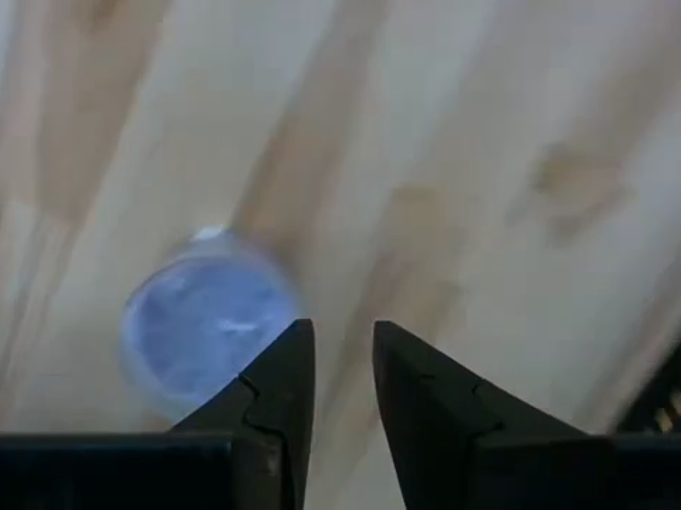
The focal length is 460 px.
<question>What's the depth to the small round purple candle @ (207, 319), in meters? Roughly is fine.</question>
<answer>0.17</answer>
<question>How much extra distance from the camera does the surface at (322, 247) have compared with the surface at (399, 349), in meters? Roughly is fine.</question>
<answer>0.09</answer>
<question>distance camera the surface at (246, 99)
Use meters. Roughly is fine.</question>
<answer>0.15</answer>
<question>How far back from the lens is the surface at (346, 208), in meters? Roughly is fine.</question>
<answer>0.17</answer>
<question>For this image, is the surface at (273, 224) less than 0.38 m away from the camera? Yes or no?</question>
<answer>yes</answer>
